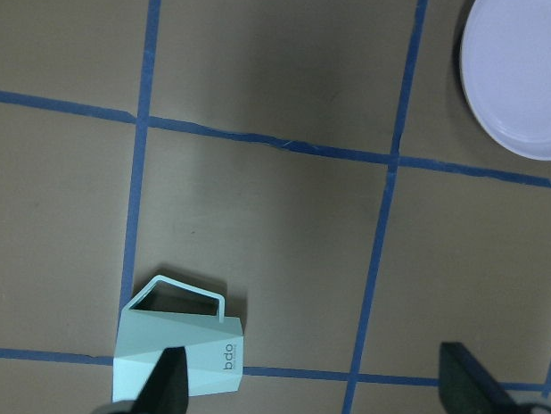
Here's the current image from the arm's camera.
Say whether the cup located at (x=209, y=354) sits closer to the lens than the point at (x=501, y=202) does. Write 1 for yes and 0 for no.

1

